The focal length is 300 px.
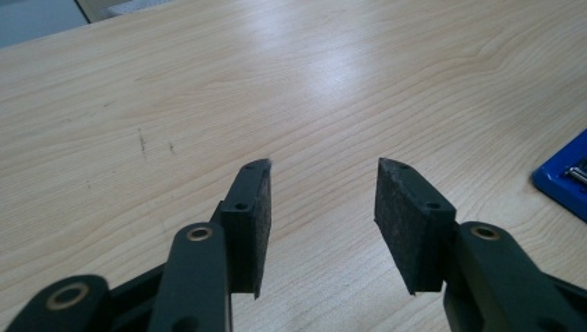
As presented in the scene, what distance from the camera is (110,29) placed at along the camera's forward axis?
382 mm

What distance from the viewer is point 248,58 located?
12.34 inches

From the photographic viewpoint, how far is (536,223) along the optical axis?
0.173 m

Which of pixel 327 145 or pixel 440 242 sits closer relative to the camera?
pixel 440 242

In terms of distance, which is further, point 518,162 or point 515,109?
point 515,109

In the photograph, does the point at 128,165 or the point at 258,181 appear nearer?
the point at 258,181

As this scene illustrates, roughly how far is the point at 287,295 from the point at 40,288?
143 mm

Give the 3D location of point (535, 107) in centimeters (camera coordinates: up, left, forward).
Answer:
(4.6, -18.9, 23.4)

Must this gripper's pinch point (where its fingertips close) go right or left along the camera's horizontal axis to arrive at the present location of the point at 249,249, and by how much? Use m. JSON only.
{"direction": "left", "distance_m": 0.021}

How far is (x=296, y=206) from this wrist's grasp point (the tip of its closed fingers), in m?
0.083

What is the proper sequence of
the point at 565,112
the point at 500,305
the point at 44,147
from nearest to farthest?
the point at 500,305, the point at 565,112, the point at 44,147

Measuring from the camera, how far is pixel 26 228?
0.199 metres

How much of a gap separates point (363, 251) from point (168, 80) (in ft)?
0.812

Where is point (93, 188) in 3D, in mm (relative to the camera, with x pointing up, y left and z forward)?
(-16, 146, 217)

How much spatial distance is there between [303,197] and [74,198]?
0.539 feet

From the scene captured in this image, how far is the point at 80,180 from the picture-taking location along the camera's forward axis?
0.733 feet

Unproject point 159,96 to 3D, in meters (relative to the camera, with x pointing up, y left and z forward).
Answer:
(0.066, 0.127, 0.283)

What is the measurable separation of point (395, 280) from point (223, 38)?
31.1cm

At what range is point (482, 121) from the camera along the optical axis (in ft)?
0.753

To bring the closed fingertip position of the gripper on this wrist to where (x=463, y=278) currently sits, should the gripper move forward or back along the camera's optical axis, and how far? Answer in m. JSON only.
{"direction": "back", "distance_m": 0.047}

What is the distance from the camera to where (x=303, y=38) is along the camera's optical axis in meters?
0.332

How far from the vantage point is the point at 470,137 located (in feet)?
0.720

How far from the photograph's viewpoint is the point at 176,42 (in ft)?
1.143

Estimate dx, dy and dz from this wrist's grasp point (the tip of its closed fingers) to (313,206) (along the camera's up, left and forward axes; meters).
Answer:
(-0.019, -0.003, 0.079)

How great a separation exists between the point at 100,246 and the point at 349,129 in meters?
0.189

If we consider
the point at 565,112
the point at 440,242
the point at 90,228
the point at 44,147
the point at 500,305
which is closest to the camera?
the point at 500,305

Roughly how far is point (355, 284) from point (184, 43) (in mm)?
319
